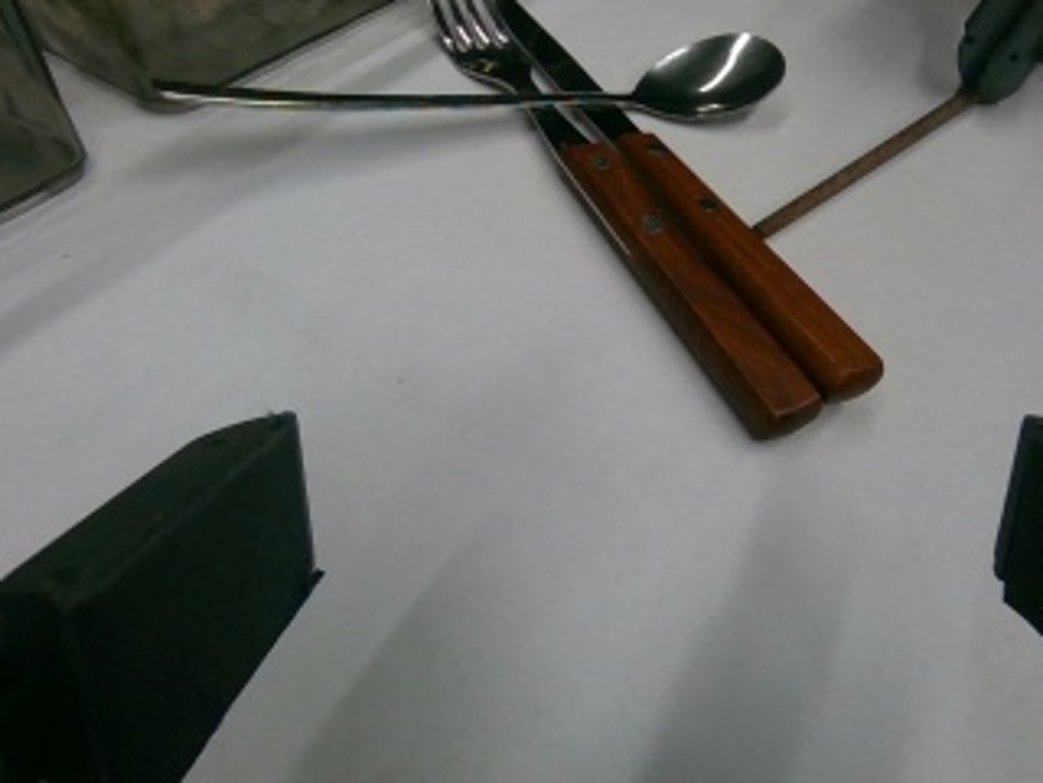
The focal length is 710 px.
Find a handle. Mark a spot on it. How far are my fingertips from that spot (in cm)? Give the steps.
Where the fingertips would meet: at (650, 438), depth ≈ 11.4 cm
Handle: at (764, 386), depth ≈ 14.8 cm
Forward = object depth − fingertip depth = 14.8 − 11.4 = 3.4 cm
Right of the fingertips ≈ 2.7 cm
Down from the fingertips ≈ -0.8 cm
Total distance = √(forward² + right² + down²) = √(3.4² + 2.7² + (-0.8)²) = 4.4 cm
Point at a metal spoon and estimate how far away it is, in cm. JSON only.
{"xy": [721, 73], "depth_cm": 22.4}
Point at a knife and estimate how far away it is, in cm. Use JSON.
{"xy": [842, 367], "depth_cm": 14.9}
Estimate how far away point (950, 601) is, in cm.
13.7
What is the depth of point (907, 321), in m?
0.18
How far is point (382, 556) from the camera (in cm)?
12.5
